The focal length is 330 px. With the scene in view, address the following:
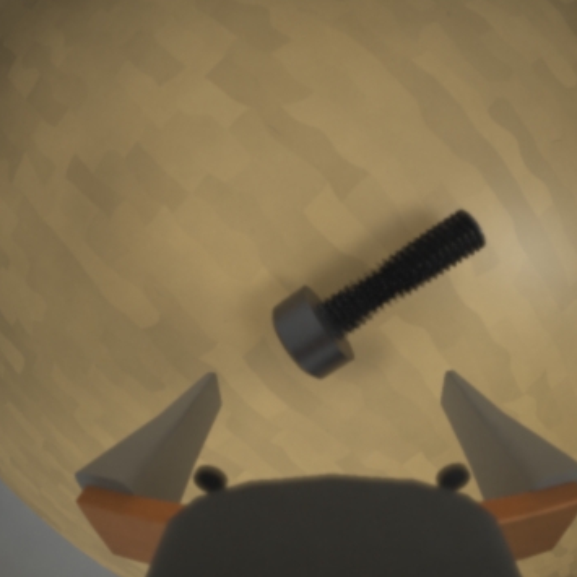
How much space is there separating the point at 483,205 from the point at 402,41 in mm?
74

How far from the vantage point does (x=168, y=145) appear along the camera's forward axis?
117 millimetres

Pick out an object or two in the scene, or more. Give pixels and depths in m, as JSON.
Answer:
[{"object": "bolt", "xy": [368, 296], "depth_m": 0.100}]

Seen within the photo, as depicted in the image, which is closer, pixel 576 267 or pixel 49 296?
pixel 576 267

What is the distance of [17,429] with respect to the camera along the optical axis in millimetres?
166

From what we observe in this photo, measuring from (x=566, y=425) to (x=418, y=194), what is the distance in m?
0.150

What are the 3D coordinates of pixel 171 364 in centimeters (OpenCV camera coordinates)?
(-5.3, 3.2, 13.6)

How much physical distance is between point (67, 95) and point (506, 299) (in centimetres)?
22.1

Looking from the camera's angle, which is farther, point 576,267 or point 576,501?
point 576,267

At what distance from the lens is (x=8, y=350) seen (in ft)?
0.492

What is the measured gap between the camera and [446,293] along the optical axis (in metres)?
0.116

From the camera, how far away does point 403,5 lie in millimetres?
94

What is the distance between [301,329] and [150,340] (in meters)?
0.077

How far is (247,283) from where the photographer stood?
0.125 metres

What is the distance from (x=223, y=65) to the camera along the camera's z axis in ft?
0.355

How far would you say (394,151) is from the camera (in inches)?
4.27

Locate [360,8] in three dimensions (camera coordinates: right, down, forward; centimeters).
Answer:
(2.2, -11.5, 9.7)
